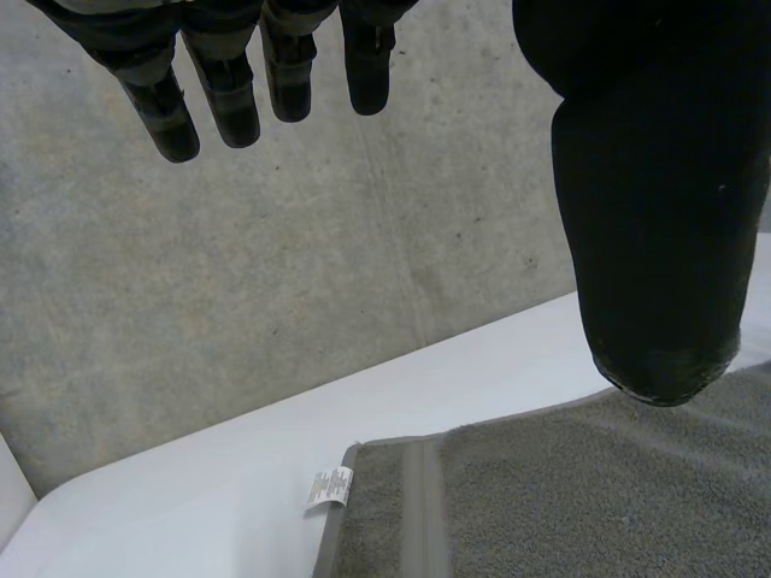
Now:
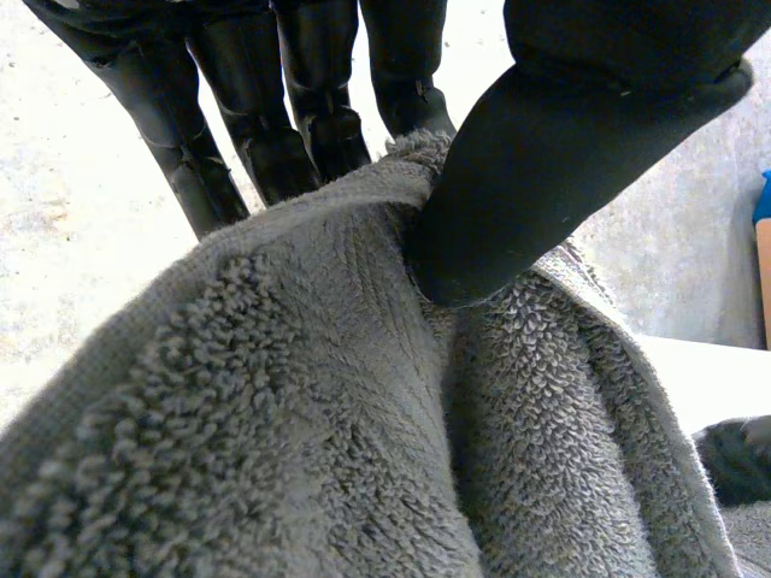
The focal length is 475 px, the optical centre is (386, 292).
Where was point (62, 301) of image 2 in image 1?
[180, 207]
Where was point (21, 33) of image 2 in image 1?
out of view
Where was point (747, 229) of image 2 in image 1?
out of view
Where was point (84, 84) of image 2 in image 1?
out of view
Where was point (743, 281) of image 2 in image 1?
out of view
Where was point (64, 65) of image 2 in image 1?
out of view
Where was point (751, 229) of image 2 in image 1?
out of view
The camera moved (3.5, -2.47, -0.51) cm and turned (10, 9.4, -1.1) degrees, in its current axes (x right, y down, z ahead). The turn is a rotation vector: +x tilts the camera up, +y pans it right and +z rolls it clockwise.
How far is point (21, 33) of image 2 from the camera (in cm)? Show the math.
In image 1: out of view, so can't triangulate
Depth by eye ≈ 55.2 cm
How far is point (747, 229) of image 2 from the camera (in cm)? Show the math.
In image 1: out of view, so can't triangulate
Depth by eye ≈ 130.3 cm
